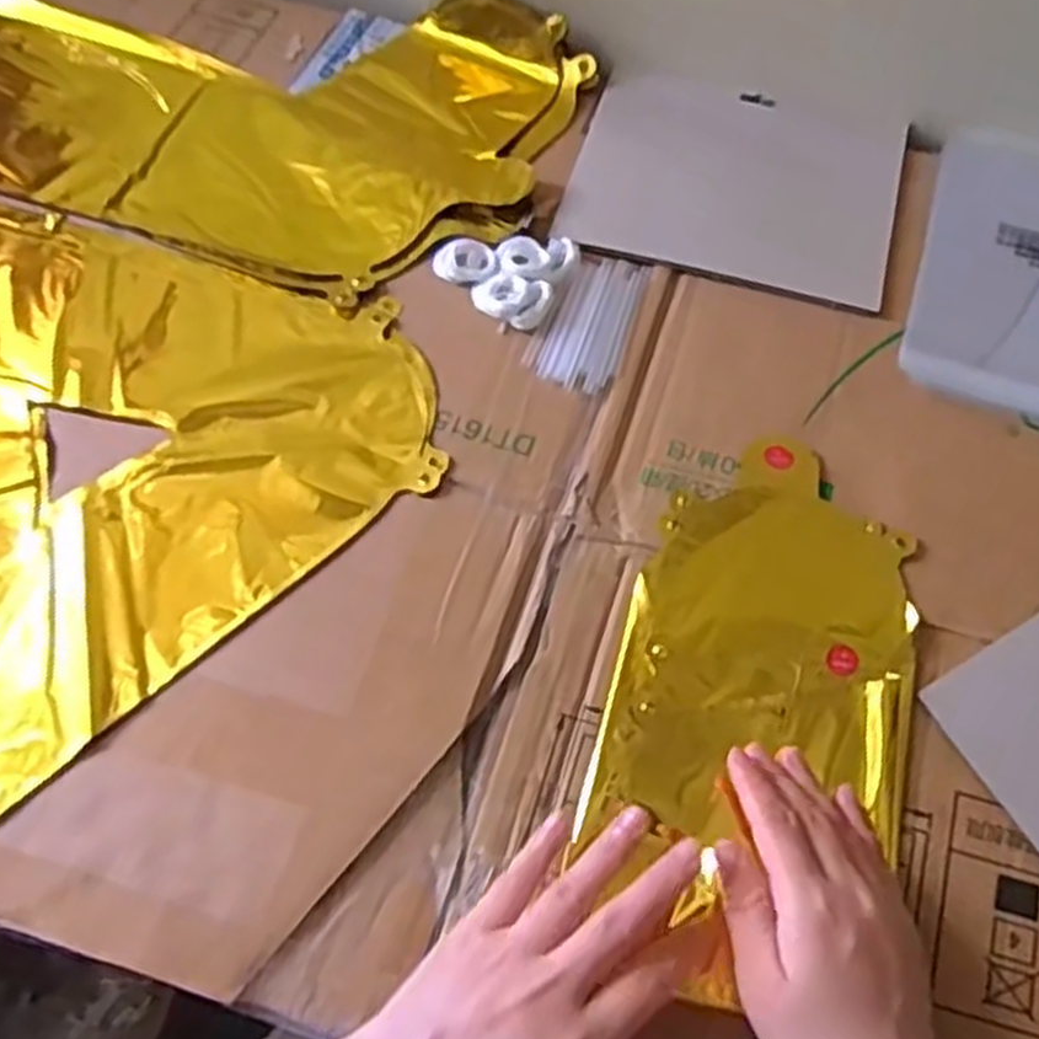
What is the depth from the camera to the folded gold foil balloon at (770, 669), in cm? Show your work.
Edge pixels: (803, 448), (575, 849)
Physical size parallel to the image plane ≈ 21.5 cm
Size in pixels = sqrt((803 - 575)^2 + (849 - 448)^2) = 461 px
Focal length ≈ 970 px
Distance = focal length * physical size / size in pixels = 970 * 21.5 / 461 = 45.2 cm
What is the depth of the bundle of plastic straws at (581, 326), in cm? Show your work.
Edge pixels: (607, 258), (563, 388)
Physical size parallel to the image plane ≈ 7.7 cm
Size in pixels = sqrt((607 - 563)^2 + (388 - 258)^2) = 137 px
Distance = focal length * physical size / size in pixels = 970 * 7.7 / 137 = 54.5 cm
